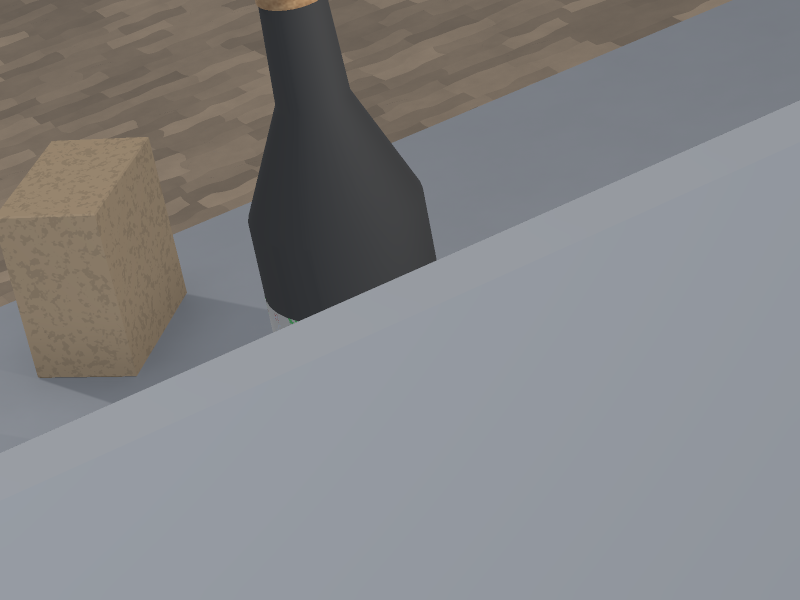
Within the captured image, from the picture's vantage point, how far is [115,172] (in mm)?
1385

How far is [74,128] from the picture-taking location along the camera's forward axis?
11.951 ft

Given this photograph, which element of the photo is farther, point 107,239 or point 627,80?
point 627,80

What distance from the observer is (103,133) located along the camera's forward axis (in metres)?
3.61

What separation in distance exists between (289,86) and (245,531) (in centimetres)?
43.8

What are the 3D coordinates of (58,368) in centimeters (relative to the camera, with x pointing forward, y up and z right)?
(140.5, -3.7, -18.3)

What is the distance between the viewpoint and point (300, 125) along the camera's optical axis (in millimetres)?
1081

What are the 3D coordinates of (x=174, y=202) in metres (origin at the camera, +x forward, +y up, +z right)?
(3.390, 0.126, -0.291)

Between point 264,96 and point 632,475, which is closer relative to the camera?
point 632,475

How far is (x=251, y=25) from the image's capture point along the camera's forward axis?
3849 mm

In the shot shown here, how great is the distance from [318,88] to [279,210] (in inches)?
2.16

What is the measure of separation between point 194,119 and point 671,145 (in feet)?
6.99

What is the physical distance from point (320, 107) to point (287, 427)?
435mm

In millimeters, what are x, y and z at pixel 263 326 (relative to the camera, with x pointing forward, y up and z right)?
(1419, -14, -74)

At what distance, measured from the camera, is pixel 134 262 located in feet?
4.58

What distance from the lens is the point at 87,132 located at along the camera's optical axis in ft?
11.89

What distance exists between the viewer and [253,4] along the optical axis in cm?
391.6

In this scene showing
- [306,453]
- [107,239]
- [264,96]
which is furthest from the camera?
[264,96]

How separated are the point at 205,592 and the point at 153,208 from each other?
0.77 metres

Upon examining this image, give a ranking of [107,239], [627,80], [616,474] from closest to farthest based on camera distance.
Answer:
[616,474] < [107,239] < [627,80]

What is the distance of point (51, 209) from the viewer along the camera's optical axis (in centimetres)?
136.0

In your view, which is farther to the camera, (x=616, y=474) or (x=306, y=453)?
(x=616, y=474)

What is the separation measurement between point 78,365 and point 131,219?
8.3 cm
